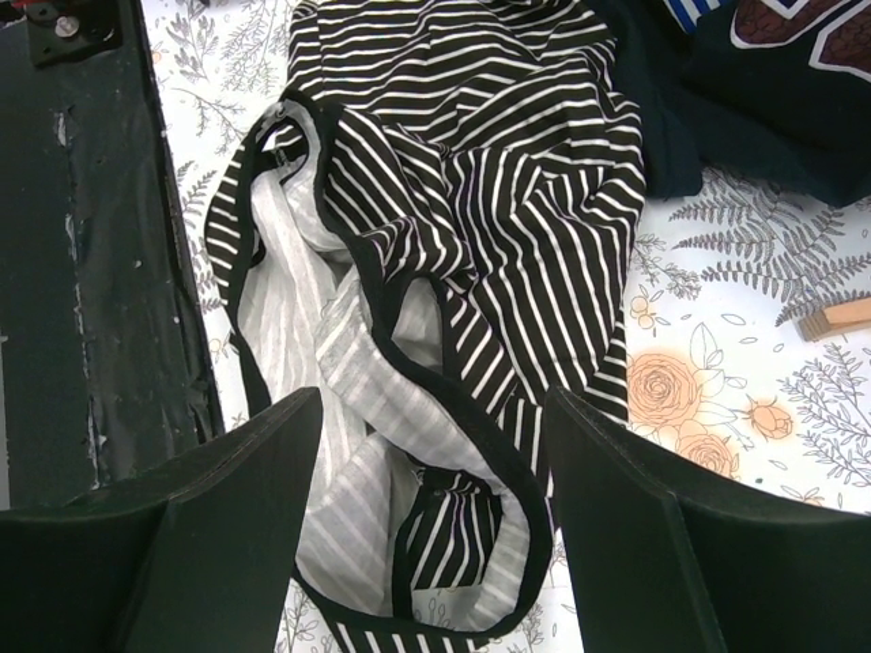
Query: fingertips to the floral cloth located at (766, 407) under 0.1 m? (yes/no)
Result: no
